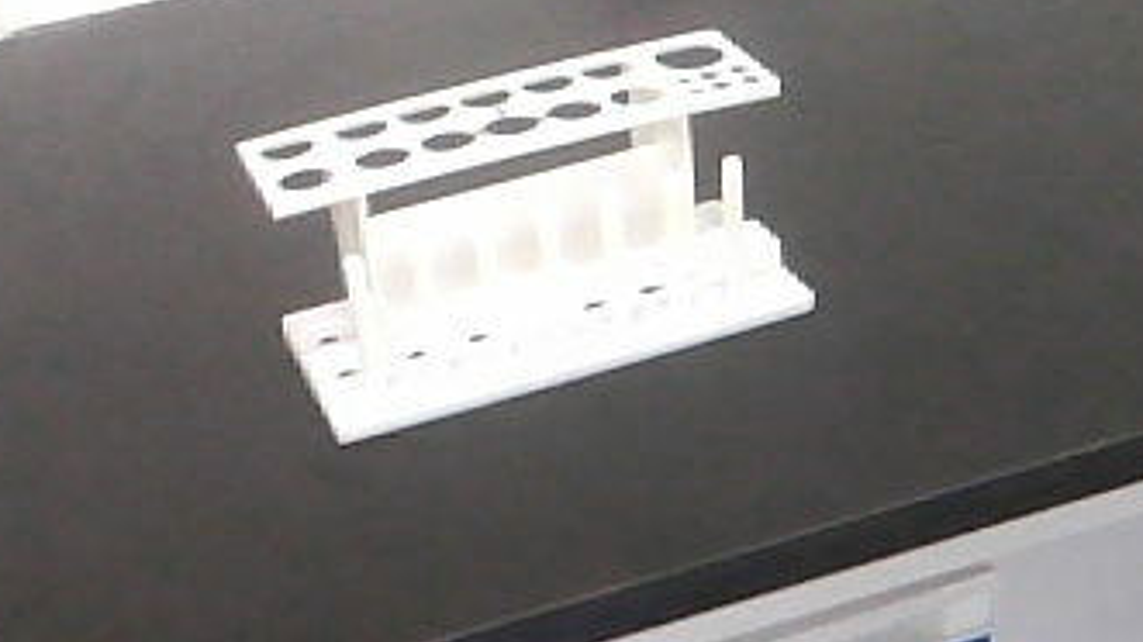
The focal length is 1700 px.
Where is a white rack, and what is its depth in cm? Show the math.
Pixel: (495, 291)
Edges: (496, 77), (576, 377)
Span in the image = √((576 − 496)² + (377 − 77)²) = 310 px
True span ≈ 13.2 cm
Depth = focal length × true span ÷ span in the image = 1700 × 13.2 ÷ 310 = 72.4 cm
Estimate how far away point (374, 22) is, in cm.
107.3
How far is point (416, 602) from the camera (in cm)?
60.7
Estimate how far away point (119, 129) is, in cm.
97.8
